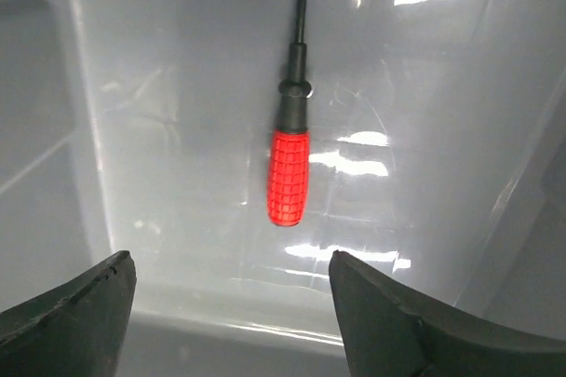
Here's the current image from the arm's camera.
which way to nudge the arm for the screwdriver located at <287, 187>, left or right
right
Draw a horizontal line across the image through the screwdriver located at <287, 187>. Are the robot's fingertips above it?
no
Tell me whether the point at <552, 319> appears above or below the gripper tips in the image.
below
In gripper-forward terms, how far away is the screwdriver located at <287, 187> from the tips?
approx. 70 millimeters
